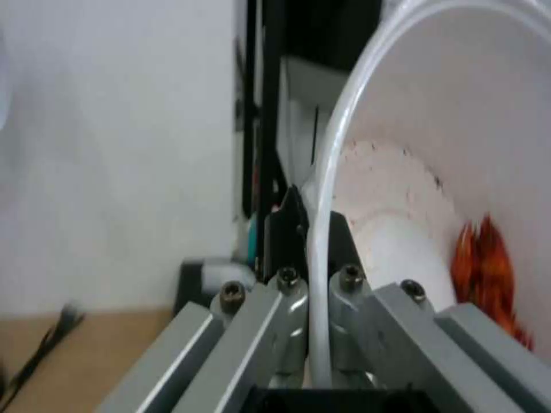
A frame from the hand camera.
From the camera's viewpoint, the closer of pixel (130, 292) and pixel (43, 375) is pixel (43, 375).
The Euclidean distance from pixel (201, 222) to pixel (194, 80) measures 21.3cm.
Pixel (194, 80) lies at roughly 49.0cm from the camera.
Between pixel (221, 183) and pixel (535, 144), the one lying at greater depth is pixel (221, 183).
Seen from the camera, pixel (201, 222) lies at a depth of 58.2cm.
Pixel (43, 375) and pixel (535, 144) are 69.6cm apart.
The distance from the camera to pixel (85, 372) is 48.6cm.
